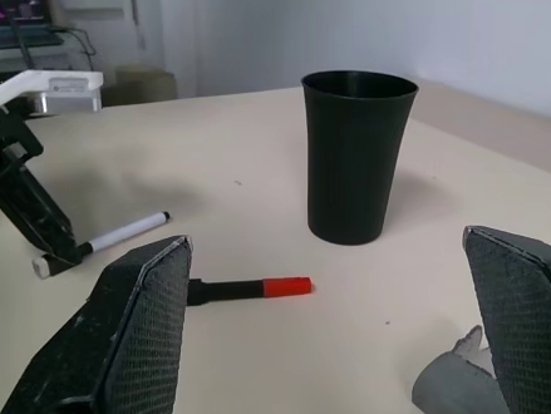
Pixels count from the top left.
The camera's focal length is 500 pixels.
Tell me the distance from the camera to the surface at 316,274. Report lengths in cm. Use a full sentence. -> The distance between the camera and the surface at 316,274 comes out to 34.1cm.
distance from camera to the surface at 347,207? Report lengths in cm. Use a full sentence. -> The camera sees the surface at 347,207 at a depth of 35.8cm.
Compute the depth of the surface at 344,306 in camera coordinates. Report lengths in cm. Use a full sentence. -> The depth at the surface at 344,306 is 30.9cm.
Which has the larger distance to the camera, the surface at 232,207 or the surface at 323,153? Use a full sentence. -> Comparing how far the surface at 232,207 and the surface at 323,153 are from the camera, the farther is the surface at 232,207.
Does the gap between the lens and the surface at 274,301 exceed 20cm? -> Yes
